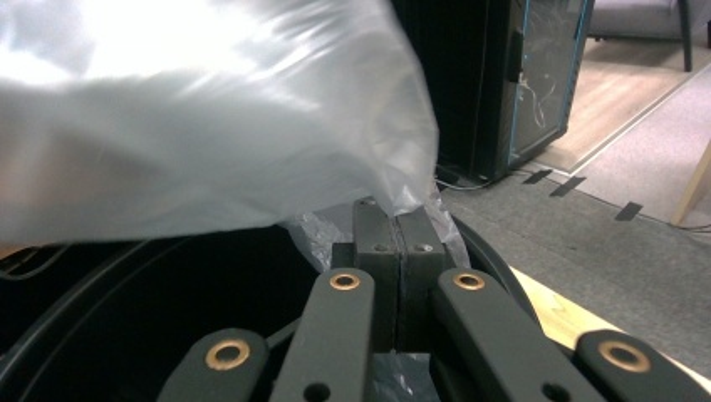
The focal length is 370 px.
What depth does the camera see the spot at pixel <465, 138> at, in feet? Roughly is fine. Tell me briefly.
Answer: Roughly 5 feet from the viewpoint.
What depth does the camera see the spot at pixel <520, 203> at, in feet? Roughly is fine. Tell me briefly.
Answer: Roughly 5 feet from the viewpoint.
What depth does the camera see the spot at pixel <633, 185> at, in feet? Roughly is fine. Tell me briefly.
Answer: Roughly 5 feet from the viewpoint.
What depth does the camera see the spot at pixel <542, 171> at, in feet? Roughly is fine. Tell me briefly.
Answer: Roughly 6 feet from the viewpoint.
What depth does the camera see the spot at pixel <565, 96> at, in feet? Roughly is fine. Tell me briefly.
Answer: Roughly 6 feet from the viewpoint.
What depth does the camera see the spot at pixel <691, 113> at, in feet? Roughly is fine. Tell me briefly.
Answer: Roughly 7 feet from the viewpoint.
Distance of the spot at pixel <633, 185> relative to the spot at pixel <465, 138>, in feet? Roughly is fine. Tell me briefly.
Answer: My estimate is 3 feet.
